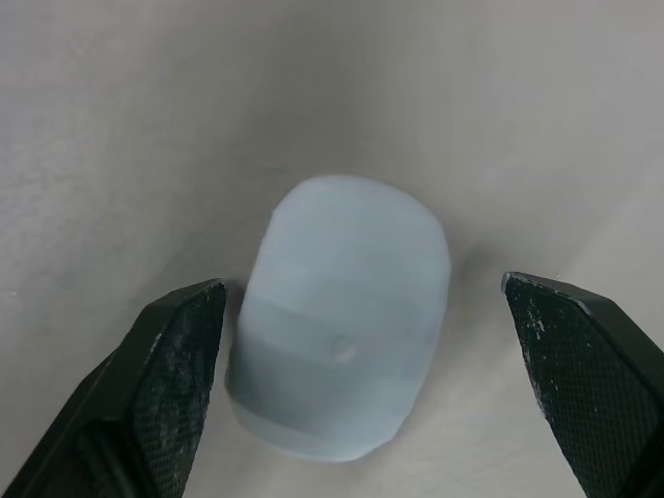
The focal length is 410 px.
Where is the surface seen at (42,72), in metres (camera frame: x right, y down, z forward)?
(-0.068, -0.042, 0.094)

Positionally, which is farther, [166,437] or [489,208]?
[489,208]

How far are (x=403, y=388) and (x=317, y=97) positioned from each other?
70mm

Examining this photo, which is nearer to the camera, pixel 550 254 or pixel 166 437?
pixel 166 437

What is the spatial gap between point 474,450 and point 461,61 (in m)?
0.10

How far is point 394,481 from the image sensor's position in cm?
10.5

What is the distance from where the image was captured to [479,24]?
99 millimetres

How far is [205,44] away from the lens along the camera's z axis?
9.5 centimetres

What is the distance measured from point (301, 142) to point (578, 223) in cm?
7.4

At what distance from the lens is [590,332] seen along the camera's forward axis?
6.8 centimetres

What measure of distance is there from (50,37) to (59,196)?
3.7 cm

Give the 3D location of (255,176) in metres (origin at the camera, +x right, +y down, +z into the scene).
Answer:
(-0.019, -0.018, 0.098)

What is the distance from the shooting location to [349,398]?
0.269 ft

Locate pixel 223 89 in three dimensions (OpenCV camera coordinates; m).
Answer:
(-0.026, -0.038, 0.096)

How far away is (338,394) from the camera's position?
82 millimetres

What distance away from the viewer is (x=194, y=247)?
0.320ft

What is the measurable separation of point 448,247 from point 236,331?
0.06 metres

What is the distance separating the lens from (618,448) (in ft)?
0.20

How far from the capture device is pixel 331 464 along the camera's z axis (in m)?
0.10

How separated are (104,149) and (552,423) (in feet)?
0.38
